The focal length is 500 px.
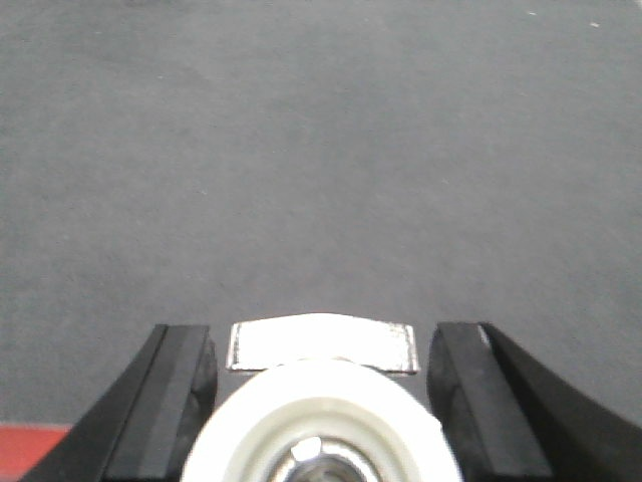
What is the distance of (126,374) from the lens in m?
0.095

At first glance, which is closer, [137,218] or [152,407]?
[152,407]

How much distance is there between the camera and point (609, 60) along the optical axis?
71.6 cm

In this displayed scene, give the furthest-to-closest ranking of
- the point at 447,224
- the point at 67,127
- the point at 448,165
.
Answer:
the point at 67,127
the point at 448,165
the point at 447,224

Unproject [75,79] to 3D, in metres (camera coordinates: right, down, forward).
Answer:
(-0.329, -0.195, 0.675)

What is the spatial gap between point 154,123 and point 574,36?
0.629 meters

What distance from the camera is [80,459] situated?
2.92 inches

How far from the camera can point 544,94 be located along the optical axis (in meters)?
0.656

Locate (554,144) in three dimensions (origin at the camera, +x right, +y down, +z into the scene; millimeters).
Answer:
(274, -94, 586)

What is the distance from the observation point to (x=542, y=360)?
1.295ft

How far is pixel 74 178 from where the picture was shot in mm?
541

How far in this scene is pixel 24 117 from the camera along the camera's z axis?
0.616 m

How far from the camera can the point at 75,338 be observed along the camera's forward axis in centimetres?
40.6

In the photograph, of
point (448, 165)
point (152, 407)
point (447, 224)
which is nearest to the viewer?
point (152, 407)

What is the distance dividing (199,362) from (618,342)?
415 mm

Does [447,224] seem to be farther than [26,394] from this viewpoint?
Yes

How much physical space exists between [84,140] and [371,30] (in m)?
0.449

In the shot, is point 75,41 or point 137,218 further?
point 75,41

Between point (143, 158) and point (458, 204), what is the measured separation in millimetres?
351

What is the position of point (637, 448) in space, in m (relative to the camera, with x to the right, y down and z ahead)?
(0.044, 0.031, 0.069)

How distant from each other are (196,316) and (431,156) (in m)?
0.317

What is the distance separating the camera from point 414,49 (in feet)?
2.409

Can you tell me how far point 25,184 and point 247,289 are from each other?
0.284 metres
